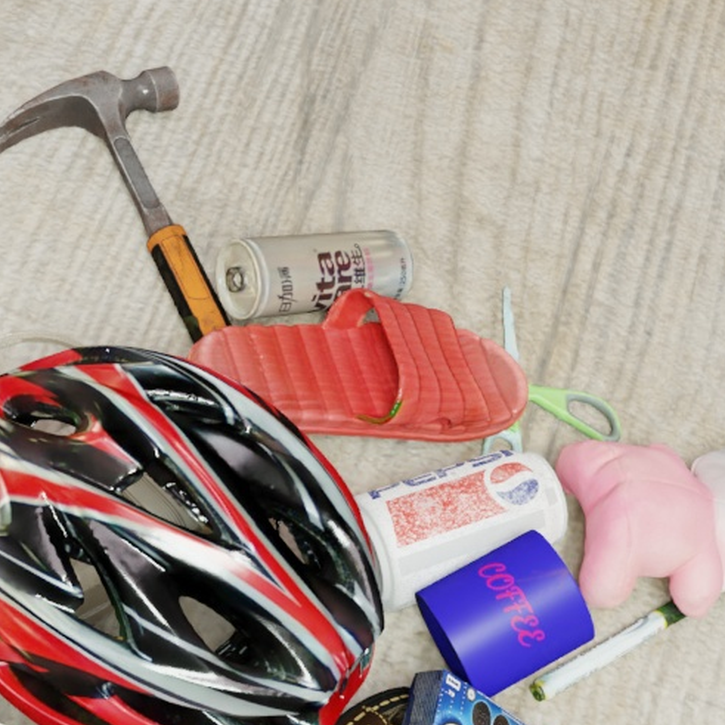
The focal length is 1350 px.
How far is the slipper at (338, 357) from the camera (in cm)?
90.3
